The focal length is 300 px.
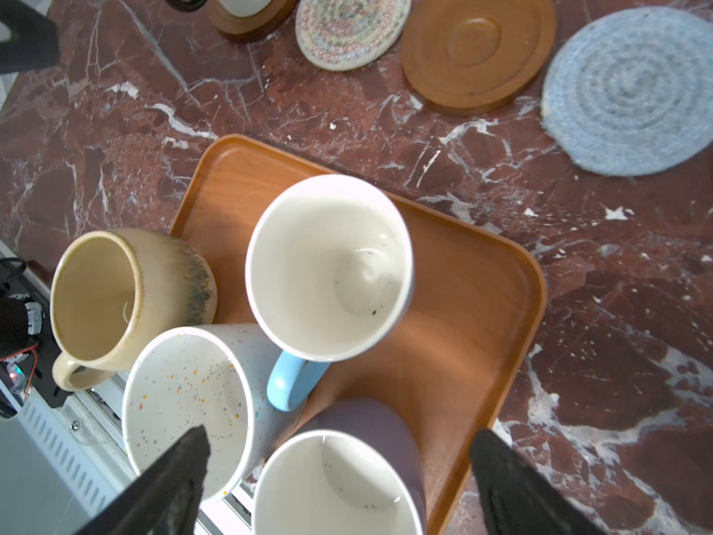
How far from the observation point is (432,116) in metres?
0.250

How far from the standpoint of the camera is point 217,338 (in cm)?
15.9

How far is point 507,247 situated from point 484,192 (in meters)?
0.044

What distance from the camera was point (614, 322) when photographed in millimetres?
206

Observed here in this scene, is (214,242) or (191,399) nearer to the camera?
(191,399)

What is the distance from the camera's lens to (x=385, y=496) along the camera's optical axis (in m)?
0.213

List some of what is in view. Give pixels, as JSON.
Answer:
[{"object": "light blue cup", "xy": [325, 268]}]

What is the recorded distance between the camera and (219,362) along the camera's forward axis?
0.778 ft

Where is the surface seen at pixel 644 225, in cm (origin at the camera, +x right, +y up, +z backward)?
(18.5, 2.5, -21.0)

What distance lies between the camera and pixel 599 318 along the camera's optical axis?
20.8 cm

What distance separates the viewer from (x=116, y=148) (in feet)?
1.083

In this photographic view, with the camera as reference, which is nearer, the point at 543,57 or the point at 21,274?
the point at 543,57

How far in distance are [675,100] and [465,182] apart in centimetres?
12.9

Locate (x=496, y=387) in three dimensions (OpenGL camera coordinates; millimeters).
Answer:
(92, -75, -208)

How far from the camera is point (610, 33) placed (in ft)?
0.729

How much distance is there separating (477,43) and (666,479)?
297 millimetres

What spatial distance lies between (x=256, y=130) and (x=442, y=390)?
27.0 cm

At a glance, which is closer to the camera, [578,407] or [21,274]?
[578,407]
